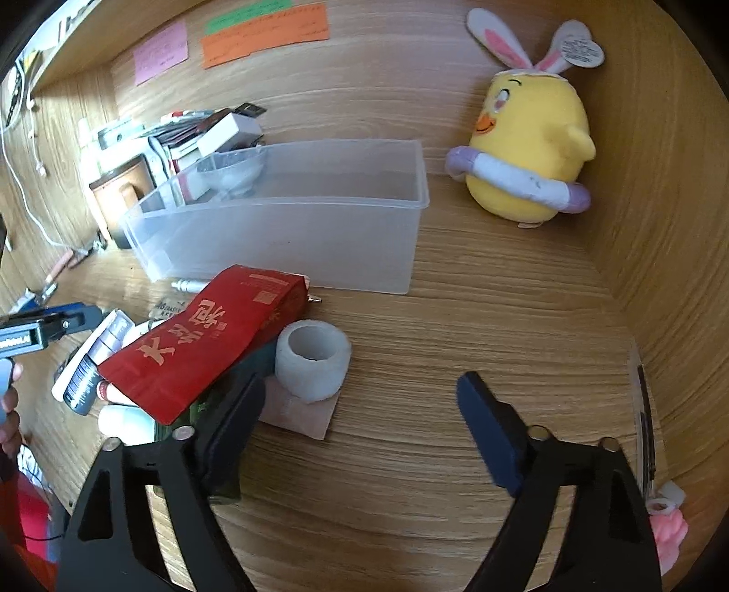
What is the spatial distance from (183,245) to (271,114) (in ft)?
0.91

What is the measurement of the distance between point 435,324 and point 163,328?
6.39 inches

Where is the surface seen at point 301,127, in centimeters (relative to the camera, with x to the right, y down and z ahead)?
(-8.5, -25.7, 35.1)

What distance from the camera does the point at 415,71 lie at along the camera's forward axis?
268 mm

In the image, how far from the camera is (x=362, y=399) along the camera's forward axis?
14.6 cm

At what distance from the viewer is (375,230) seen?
165 mm

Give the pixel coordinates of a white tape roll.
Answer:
[315, 359]

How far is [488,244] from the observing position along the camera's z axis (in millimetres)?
243

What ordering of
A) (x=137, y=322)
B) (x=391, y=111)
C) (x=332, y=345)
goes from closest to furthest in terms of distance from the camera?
(x=332, y=345) < (x=137, y=322) < (x=391, y=111)

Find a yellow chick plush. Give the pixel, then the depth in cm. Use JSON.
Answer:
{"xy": [528, 145], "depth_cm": 18.4}

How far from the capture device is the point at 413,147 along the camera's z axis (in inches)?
10.04

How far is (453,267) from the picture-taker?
22.1 centimetres

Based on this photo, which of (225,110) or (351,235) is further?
(225,110)

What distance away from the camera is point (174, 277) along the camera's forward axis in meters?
0.23

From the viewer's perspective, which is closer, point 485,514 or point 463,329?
point 485,514

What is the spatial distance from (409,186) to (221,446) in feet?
0.97

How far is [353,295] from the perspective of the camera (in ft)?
0.67

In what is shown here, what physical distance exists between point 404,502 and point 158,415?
0.11m

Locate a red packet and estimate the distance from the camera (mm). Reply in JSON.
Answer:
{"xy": [205, 345], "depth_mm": 116}

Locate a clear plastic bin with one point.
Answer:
(291,237)

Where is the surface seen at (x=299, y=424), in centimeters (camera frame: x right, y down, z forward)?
(-3.1, 6.2, 13.1)
